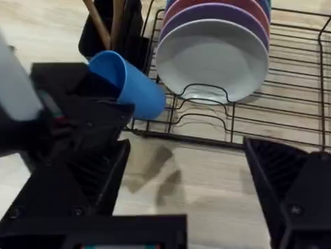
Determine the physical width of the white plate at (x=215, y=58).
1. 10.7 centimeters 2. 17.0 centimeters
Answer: 2.
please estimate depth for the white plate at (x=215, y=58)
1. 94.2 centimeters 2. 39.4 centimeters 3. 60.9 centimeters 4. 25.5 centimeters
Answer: 2.
